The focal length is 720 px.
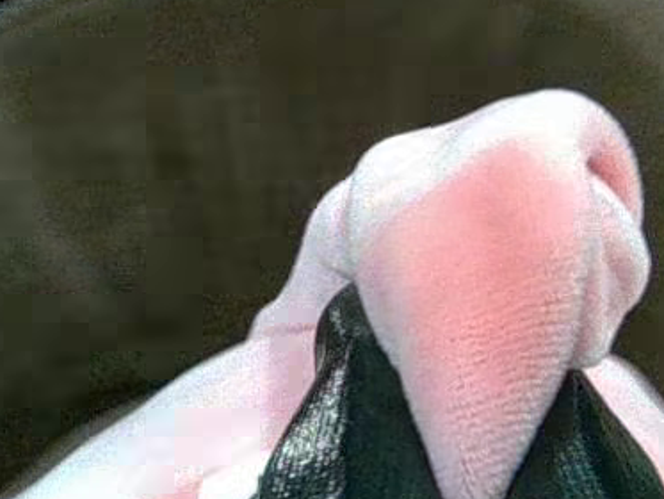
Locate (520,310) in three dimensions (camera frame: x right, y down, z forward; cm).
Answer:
(1.7, 0.6, 6.4)

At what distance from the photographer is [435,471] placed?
0.06 meters

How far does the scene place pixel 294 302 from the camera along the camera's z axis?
0.405 ft

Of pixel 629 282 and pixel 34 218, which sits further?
pixel 34 218

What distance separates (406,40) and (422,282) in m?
0.49

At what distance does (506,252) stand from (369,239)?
0.048 ft

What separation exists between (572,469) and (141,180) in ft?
1.95

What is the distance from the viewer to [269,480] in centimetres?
6.3

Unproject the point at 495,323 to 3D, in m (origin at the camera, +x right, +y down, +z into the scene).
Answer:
(0.015, 0.007, 0.064)

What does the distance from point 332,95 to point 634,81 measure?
229 millimetres

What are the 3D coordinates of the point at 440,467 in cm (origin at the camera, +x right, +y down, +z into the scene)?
(1.0, 1.9, 6.4)

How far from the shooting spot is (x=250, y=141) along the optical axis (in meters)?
0.59

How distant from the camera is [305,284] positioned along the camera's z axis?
4.71 inches

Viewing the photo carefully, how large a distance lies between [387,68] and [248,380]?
0.45m

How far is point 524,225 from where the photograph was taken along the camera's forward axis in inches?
2.57

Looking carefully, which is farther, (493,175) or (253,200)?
(253,200)

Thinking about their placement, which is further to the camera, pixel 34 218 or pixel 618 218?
pixel 34 218

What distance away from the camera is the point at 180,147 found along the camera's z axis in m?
0.61

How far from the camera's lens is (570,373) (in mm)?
67

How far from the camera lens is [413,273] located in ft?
0.22
